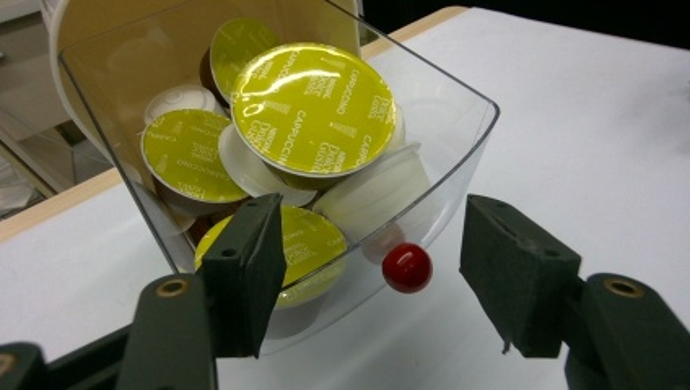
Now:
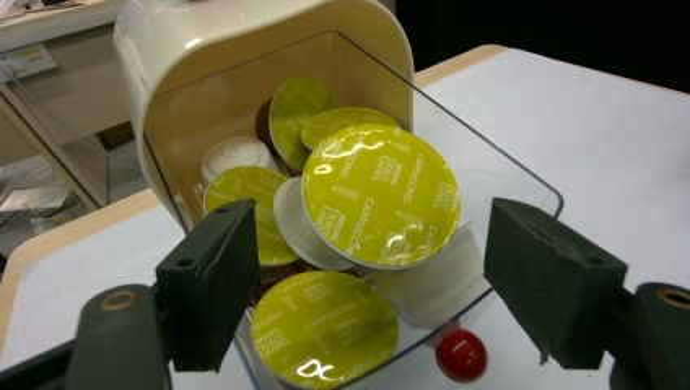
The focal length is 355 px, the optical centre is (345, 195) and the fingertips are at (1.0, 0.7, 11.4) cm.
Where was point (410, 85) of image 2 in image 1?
[353, 16]
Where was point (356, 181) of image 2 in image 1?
[287, 95]
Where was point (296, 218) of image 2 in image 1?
[242, 156]
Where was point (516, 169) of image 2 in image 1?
[460, 89]
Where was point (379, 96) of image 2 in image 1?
[327, 38]
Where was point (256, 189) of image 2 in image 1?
[199, 130]
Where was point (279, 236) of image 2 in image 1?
[225, 174]
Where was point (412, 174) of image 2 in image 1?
[346, 88]
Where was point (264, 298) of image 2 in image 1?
[210, 232]
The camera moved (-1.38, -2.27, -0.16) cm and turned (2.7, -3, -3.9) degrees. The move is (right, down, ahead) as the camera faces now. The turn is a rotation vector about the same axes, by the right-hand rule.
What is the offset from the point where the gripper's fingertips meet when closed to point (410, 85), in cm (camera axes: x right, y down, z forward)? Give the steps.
Match in image 1: (353, 16)
Lens distortion: small
Corrected for the turn = (353, 16) rotated by (-2.7, 3, 3.9) degrees = (383, 37)
Parallax in y = 37 - 85 = -48 px
Pixels from centre = 37 - 195 = -158 px
Depth = (focal length * move down - pixels from centre * move ahead) / parallax = (355 * (-2.27) - (-158) * (-0.16)) / (-48) = (-805.85 - 25.28) / (-48) = -831.13 / (-48) = 17.3 cm
Right of the camera = (x - centre x) * depth / focal length = (410 - 345) * 17.3 / 355 = 3.2 cm
Down from the camera = (y - centre y) * depth / focal length = (85 - 195) * 17.3 / 355 = -5.4 cm
From the fingertips = (right, down, depth) - fingertips = (3.2, -5.4, 17.3) - (1.0, 0.7, 11.4) = (2.2, -6.1, 5.9) cm
Between the fingers? no
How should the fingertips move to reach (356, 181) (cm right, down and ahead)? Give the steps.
Match in image 1: (287, 95)
Lens distortion: small
Corrected for the turn = (287, 95) rotated by (-2.7, 3, 3.9) degrees = (313, 110)
Parallax in y = 110 - 181 = -71 px
Pixels from centre = 110 - 195 = -85 px
Depth = (focal length * move down - pixels from centre * move ahead) / parallax = (355 * (-2.27) - (-85) * (-0.16)) / (-71) = (-805.85 - 13.6) / (-71) = -819.45 / (-71) = 11.5 cm
Right of the camera = (x - centre x) * depth / focal length = (356 - 345) * 11.5 / 355 = 0.4 cm
Down from the camera = (y - centre y) * depth / focal length = (181 - 195) * 11.5 / 355 = -0.5 cm
From the fingertips = (right, down, depth) - fingertips = (0.4, -0.5, 11.5) - (1.0, 0.7, 11.4) = (-0.6, -1.2, 0.1) cm
Between the fingers? maybe
